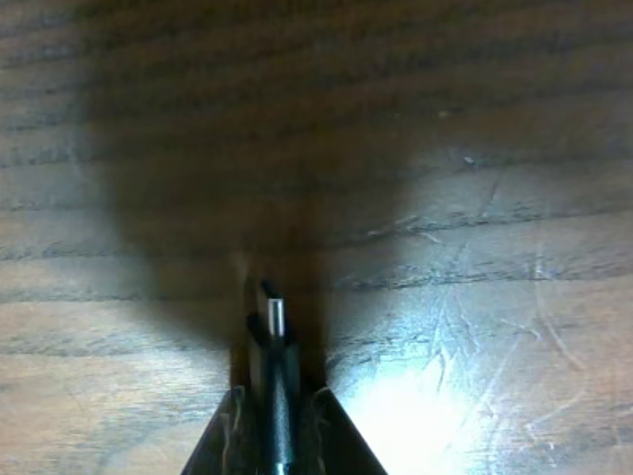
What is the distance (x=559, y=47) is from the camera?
6.4 cm

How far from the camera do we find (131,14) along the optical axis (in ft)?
0.198

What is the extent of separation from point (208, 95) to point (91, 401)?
0.066 metres

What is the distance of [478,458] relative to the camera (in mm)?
103

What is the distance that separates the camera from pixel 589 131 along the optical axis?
0.226ft

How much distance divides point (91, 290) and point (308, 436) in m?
0.043

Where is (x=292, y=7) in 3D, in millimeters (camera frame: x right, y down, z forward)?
(-3, -27, 61)

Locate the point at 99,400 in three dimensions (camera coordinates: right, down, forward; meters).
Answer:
(-0.043, 0.032, 0.096)

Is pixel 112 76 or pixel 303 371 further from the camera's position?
pixel 303 371

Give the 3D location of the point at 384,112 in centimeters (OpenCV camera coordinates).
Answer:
(0.8, -1.6, 6.7)

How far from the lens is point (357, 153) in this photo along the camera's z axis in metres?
0.070

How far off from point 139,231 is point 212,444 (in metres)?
0.033

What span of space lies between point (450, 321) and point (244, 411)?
0.037m

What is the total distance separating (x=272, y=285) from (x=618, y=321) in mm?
55

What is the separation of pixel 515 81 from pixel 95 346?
0.258ft

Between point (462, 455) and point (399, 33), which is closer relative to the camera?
point (399, 33)

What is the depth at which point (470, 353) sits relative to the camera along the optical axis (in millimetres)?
89

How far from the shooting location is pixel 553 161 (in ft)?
0.233

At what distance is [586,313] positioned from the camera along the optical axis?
84mm

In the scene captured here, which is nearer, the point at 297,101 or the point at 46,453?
the point at 297,101

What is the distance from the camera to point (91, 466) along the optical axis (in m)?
0.107
